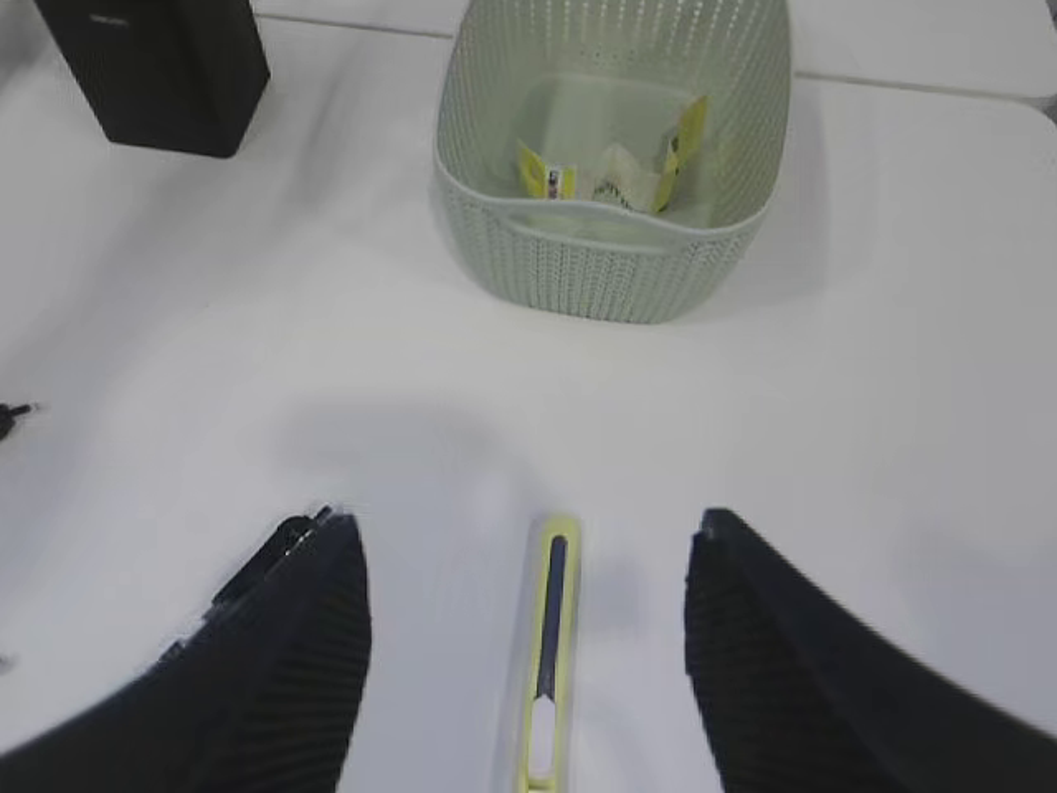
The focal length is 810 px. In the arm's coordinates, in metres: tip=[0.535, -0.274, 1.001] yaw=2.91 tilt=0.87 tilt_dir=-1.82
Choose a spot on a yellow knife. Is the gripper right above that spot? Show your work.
Yellow knife: at (549, 646)
Spot straight below the gripper: (503, 672)
Offset right in the picture ≈ 0.018 m
Offset up in the picture ≈ 0.008 m
Picture right, in the arm's axes = (cos(yaw), sin(yaw)) = (cos(2.91), sin(2.91)) = (-0.973, 0.230)
Picture up, in the arm's axes = (-sin(yaw), cos(yaw)) = (-0.230, -0.973)
Move = offset right × picture right + offset up × picture up = 0.018 × (-0.973, 0.230) + 0.008 × (-0.230, -0.973) = (-0.019, -0.004) m
Target = tip + move = (0.535, -0.274) + (-0.019, -0.004) = (0.516, -0.278) m
Length of the move = √((-0.019)² + (-0.004)²) = 0.019 m
Lined up (within 0.02 m)? 0.019 < 0.02, so yes
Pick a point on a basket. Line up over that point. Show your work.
Basket: at (611, 248)
Spot straight below the gripper: (503, 672)
Offset right in the picture ≈ 0.045 m
Offset up in the picture ≈ 0.159 m
Picture right, in the arm's axes = (cos(yaw), sin(yaw)) = (cos(2.91), sin(2.91)) = (-0.973, 0.230)
Picture up, in the arm's axes = (-sin(yaw), cos(yaw)) = (-0.230, -0.973)
Move = offset right × picture right + offset up × picture up = 0.045 × (-0.973, 0.230) + 0.159 × (-0.230, -0.973) = (-0.080, -0.144) m
Target = tip + move = (0.535, -0.274) + (-0.080, -0.144) = (0.455, -0.418) m
Length of the move = √((-0.080)² + (-0.144)²) = 0.165 m
Lined up already (within 0.02 m)? 0.165 ≥ 0.02, so no
